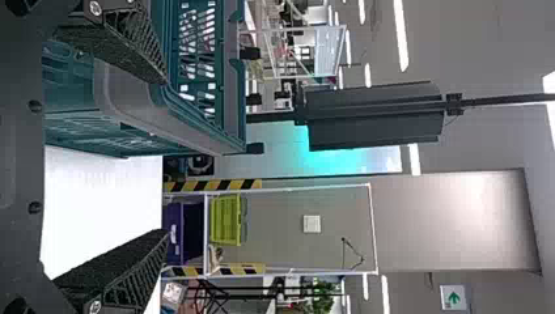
Q1. What distance is there between the spot at (x=534, y=124) and the spot at (x=530, y=26)? I need it in feet. No need to be exact. Number only.
A1. 2

Q2. At what distance from the camera does the spot at (x=534, y=124) appear? I need it in feet. No need to be exact. Number only.
A2. 6

Q3. does the spot at (x=288, y=153) exceed 4.4ft in distance from the camera
A3. Yes.

Q4. Report the depth value at the spot at (x=491, y=278). I need it in feet. No need to be exact. Number only.
A4. 8

Q5. How far off is the spot at (x=176, y=246) from whoever took this picture? I need it in feet. No need to be exact. Number only.
A5. 5

Q6. I'd like the distance from the camera to the spot at (x=454, y=175). I need it in feet. No need to be exact. Number only.
A6. 7

Q7. Estimate depth: the spot at (x=530, y=26). I need it in feet. No need to be exact. Number only.
A7. 6

Q8. depth from camera for the spot at (x=193, y=249)
I need it in feet. No need to be exact. Number only.
A8. 6

